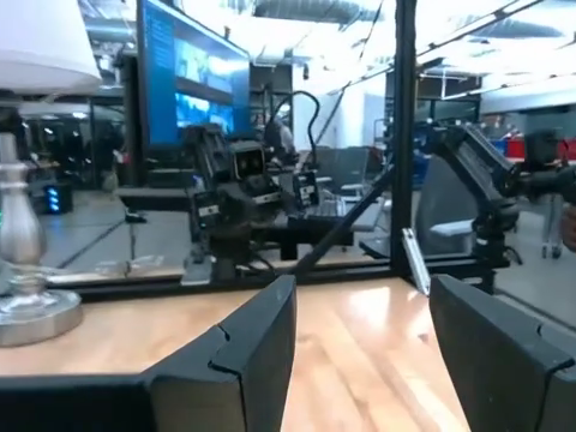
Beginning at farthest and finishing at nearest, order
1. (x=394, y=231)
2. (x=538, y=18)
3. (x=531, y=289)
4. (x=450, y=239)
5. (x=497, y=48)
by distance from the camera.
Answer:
(x=497, y=48), (x=538, y=18), (x=531, y=289), (x=450, y=239), (x=394, y=231)

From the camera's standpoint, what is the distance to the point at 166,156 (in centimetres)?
122.0

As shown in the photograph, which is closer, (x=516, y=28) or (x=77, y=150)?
(x=516, y=28)

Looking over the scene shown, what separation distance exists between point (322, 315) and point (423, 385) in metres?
0.228

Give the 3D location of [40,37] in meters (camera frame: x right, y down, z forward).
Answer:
(-0.295, -0.213, 0.496)

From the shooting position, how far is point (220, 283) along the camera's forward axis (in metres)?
0.752

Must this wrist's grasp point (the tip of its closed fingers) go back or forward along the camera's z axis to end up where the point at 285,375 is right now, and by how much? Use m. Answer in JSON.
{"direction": "back", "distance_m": 0.018}

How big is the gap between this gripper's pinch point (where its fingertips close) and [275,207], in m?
0.477

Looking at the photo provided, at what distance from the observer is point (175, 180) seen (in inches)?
48.82

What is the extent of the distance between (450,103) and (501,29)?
1.058 metres

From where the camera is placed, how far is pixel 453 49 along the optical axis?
513.1 cm

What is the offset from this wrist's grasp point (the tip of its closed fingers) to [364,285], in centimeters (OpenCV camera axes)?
(13.3, 11.8, 66.1)

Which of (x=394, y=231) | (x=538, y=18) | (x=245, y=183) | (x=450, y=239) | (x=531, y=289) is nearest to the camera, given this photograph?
(x=245, y=183)

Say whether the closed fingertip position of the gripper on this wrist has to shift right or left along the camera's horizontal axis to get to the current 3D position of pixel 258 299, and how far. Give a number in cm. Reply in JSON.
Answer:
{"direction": "left", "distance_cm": 2.7}

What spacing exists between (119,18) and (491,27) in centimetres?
445.1

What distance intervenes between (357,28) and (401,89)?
5.067 meters

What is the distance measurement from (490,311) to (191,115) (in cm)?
128.1

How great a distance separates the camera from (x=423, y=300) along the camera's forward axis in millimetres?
683

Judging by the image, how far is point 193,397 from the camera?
0.149 ft

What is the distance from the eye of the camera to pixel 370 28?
203.77 inches

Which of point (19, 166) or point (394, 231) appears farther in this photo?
point (394, 231)

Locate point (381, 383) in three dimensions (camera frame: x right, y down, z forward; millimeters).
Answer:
(109, 196, 443)

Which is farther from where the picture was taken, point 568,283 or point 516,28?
point 516,28

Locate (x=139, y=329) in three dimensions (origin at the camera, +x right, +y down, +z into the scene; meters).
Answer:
(-0.222, 0.172, 0.608)

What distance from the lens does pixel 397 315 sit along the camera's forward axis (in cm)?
62.8

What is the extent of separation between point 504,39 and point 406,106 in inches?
208.81

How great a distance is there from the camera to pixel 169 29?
1127 millimetres
